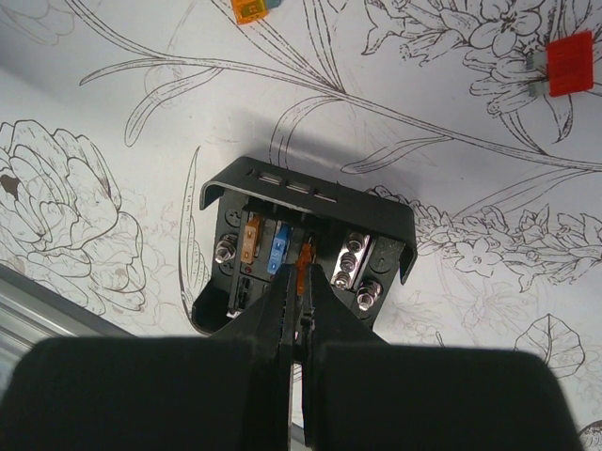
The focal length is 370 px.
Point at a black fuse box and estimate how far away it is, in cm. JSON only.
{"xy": [277, 210], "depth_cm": 15.5}
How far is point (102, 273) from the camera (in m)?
0.234
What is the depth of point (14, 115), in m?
0.191
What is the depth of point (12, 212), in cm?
22.7
